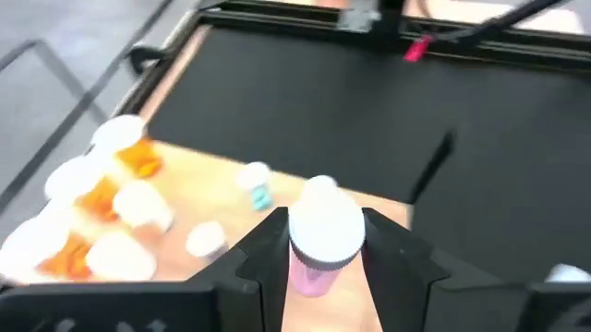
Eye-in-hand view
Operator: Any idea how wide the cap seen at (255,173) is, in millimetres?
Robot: 22 millimetres
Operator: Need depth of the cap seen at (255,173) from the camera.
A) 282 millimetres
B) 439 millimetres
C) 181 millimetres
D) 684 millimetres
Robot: A) 282 millimetres
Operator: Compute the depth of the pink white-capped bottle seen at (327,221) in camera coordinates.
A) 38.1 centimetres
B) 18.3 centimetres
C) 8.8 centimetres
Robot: C) 8.8 centimetres
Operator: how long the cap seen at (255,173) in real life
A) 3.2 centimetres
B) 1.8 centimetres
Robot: A) 3.2 centimetres
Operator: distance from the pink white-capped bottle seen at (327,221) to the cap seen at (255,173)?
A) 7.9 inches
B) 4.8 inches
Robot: A) 7.9 inches
